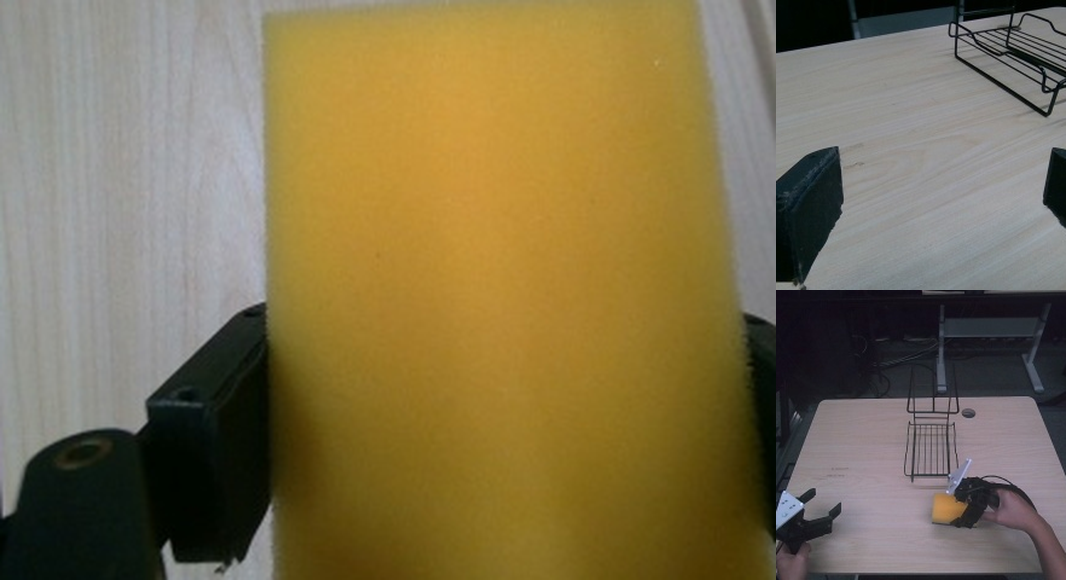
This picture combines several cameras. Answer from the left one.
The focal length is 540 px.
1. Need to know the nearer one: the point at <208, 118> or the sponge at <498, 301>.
sponge at <498, 301>
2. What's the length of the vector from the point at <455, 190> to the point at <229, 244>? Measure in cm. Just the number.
9.9
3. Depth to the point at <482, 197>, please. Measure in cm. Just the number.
6.5
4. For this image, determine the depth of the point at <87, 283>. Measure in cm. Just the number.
15.6
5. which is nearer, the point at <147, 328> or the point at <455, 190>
point at <455, 190>
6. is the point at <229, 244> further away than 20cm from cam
no
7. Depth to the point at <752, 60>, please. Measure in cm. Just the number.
13.4
